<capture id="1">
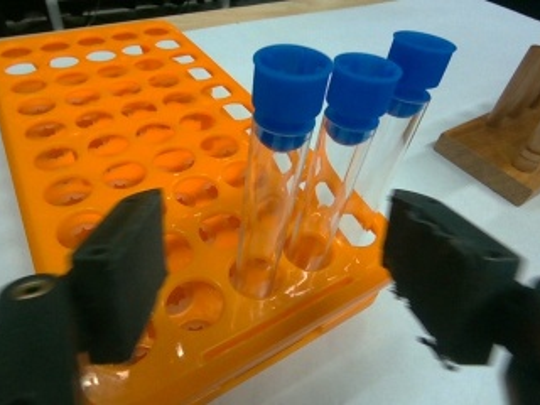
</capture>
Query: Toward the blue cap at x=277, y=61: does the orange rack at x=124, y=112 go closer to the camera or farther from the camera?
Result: closer
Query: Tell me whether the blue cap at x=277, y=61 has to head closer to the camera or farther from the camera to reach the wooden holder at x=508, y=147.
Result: farther
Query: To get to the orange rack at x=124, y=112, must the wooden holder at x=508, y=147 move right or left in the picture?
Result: left
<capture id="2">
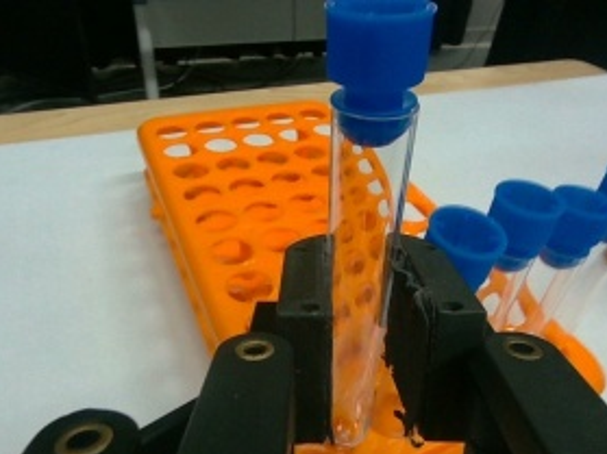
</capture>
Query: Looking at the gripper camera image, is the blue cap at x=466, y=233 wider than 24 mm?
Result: No.
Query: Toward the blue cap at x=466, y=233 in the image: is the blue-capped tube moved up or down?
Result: down
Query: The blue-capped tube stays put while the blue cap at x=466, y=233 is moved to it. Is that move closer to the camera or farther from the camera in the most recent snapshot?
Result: closer
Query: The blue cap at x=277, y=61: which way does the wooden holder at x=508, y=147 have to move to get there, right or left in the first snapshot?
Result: left
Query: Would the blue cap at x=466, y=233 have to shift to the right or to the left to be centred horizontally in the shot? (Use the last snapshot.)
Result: left
